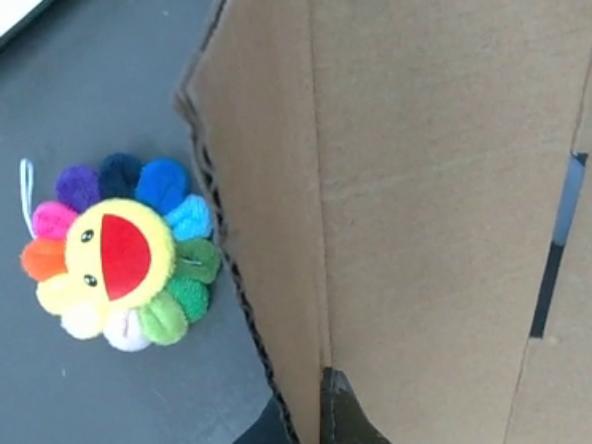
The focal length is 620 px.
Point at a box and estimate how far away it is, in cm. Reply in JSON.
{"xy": [366, 177], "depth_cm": 12.4}
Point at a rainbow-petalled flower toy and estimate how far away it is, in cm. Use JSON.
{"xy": [123, 258], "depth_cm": 22.1}
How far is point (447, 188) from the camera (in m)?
0.134
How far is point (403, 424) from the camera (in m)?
0.180
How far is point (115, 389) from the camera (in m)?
0.244
